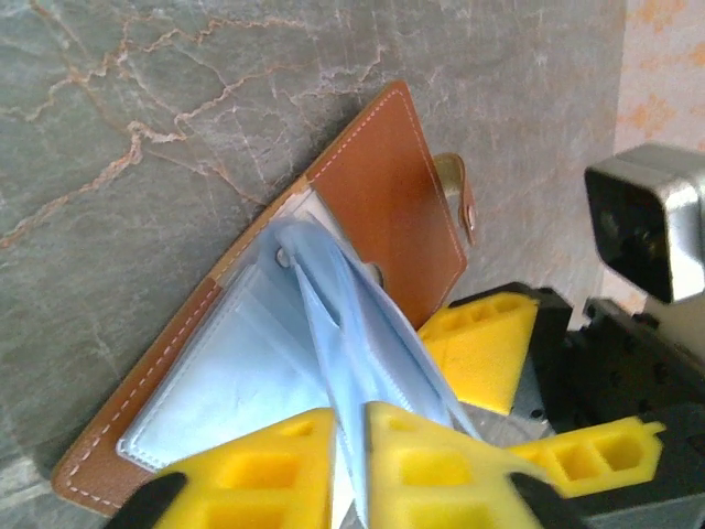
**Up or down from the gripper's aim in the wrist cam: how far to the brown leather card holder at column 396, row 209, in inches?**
up: 0.6

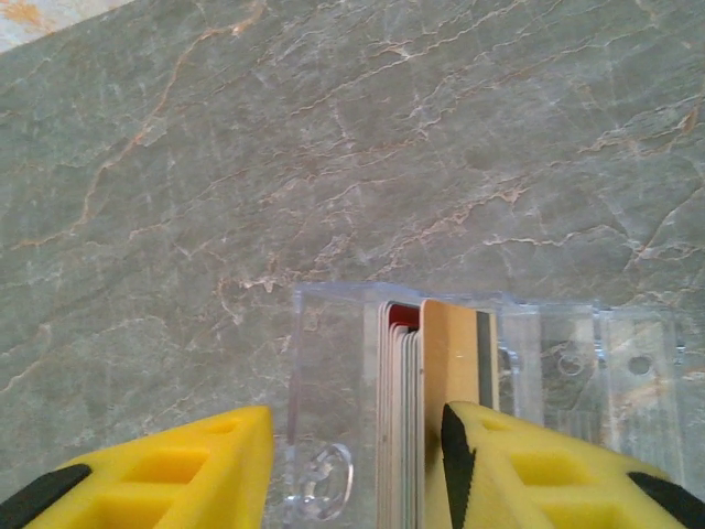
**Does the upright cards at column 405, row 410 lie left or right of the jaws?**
right

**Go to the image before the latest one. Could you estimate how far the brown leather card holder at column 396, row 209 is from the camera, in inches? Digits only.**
6.8

